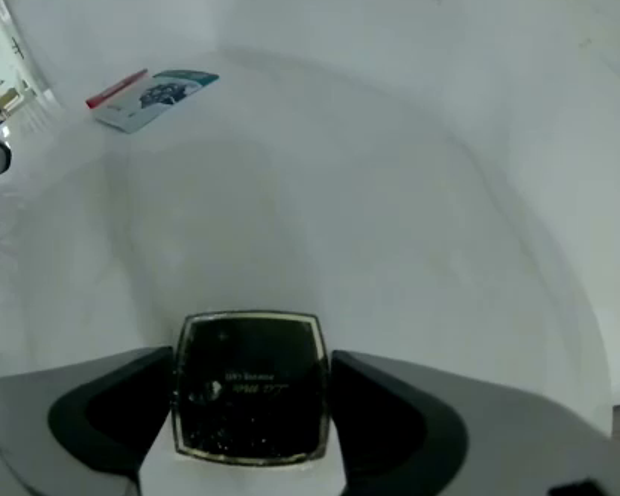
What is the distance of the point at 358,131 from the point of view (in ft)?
0.660

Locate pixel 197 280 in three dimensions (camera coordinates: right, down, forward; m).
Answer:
(-0.064, 0.020, 0.117)

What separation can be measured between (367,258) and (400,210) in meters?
0.050

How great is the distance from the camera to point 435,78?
0.212m

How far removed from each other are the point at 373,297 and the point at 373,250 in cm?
3.0

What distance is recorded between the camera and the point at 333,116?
0.208 meters

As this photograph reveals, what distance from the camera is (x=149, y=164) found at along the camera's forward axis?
15.1cm

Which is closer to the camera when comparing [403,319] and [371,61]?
[403,319]

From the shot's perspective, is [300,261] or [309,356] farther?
[300,261]

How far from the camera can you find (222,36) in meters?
0.266

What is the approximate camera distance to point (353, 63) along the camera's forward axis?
24.2cm

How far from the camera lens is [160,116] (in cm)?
18.3

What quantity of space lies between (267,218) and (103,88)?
394mm

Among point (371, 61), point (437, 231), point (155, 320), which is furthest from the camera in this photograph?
point (371, 61)

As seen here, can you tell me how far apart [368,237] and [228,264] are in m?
0.090

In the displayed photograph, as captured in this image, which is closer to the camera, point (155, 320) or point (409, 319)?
point (155, 320)

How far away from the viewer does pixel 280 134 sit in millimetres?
185

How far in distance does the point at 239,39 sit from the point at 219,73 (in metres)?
0.102

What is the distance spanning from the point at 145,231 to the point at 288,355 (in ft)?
0.394

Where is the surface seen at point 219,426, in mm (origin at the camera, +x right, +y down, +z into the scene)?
(-37, 84, 83)

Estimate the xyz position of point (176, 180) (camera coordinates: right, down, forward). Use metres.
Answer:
(-0.100, -0.052, 0.146)

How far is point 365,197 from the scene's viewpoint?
0.538ft

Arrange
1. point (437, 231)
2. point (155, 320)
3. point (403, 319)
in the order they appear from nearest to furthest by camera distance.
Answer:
point (155, 320), point (403, 319), point (437, 231)
